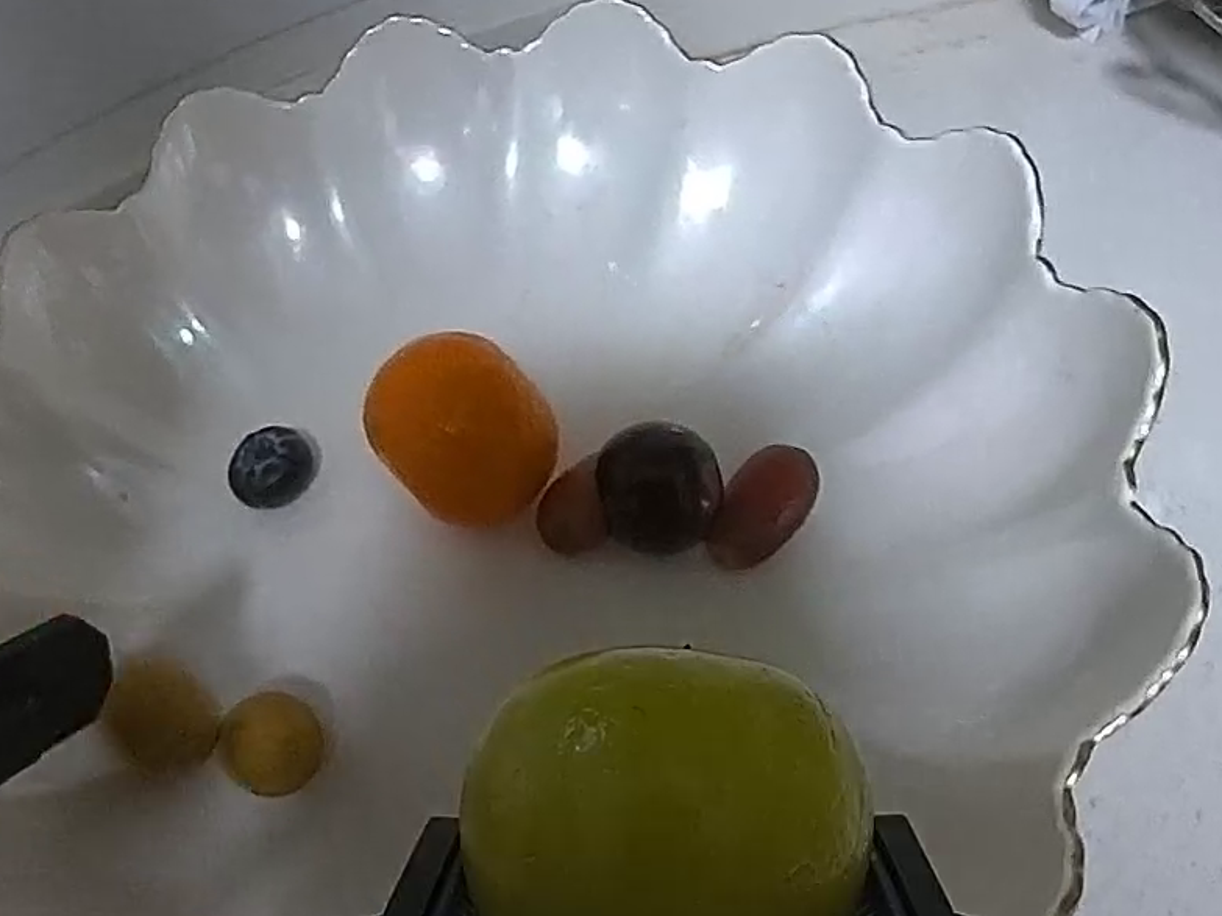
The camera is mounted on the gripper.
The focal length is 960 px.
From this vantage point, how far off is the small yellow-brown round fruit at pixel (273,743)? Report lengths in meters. 0.185
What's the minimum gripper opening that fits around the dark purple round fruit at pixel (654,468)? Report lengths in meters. 0.026
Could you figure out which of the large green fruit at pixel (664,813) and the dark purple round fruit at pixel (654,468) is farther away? dark purple round fruit
